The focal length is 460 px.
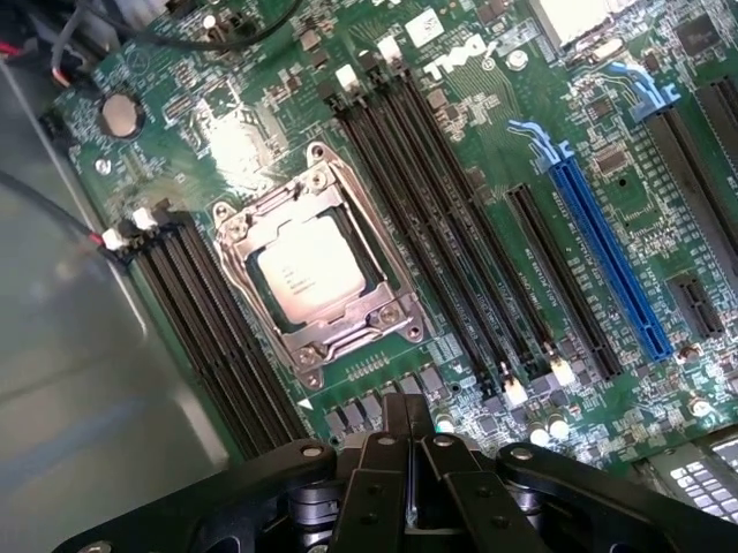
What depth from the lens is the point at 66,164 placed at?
0.760 feet

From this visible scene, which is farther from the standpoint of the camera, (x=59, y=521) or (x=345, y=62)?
(x=345, y=62)

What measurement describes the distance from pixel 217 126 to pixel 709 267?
0.22 m

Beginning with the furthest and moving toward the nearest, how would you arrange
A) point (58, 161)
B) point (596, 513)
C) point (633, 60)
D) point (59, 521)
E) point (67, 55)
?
point (58, 161) > point (67, 55) > point (633, 60) > point (59, 521) > point (596, 513)

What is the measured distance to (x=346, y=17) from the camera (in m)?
0.20

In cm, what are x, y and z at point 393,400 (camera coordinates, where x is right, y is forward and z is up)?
(0.8, 14.0, -3.7)

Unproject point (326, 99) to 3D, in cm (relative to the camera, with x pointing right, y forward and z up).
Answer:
(-1.7, 18.5, 7.5)

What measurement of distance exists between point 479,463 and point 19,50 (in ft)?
0.80

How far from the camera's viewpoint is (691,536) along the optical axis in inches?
2.86

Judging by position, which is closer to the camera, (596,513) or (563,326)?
(596,513)

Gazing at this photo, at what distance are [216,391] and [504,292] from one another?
0.488 ft

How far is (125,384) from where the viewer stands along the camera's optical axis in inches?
8.06

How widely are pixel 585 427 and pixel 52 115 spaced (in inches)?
11.73

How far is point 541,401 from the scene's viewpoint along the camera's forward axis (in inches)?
7.94

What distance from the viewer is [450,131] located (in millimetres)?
195

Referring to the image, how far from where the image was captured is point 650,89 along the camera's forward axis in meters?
0.16

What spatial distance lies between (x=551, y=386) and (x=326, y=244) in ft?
0.37

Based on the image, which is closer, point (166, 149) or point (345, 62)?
point (345, 62)

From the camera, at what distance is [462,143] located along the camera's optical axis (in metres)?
0.19

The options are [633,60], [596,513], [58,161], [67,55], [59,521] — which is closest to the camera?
[596,513]

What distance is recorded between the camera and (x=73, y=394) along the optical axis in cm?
18.1

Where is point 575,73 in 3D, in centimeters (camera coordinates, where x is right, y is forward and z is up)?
(8.4, 18.2, 8.5)

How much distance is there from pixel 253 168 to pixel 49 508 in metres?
0.16
